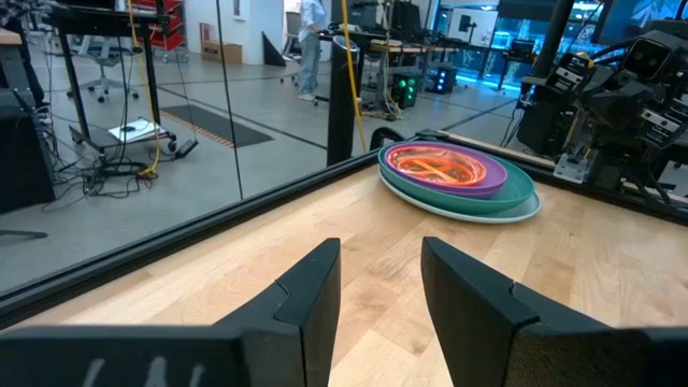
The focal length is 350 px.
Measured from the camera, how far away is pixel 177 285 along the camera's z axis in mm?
325

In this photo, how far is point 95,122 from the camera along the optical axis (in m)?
3.126

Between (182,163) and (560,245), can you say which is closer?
(560,245)

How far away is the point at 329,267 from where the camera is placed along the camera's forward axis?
8.3 cm

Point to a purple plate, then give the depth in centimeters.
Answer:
(486, 176), 54.2 centimeters

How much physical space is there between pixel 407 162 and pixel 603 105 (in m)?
0.274

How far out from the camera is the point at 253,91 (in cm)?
523.1

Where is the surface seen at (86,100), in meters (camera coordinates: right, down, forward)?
(-2.795, -1.038, 3.698)

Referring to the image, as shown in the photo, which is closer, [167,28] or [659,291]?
[659,291]

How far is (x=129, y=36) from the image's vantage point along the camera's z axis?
2.425 m

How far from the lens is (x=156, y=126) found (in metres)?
2.902

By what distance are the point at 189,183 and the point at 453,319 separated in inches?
105.07

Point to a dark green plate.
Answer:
(519,194)

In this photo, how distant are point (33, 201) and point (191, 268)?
234.0 cm

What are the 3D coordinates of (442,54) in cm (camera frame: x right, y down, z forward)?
(143.4, -214.5, 520.4)

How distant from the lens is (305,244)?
0.408 m

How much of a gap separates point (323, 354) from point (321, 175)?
1.586 ft

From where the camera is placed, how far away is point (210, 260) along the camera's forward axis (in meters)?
0.362
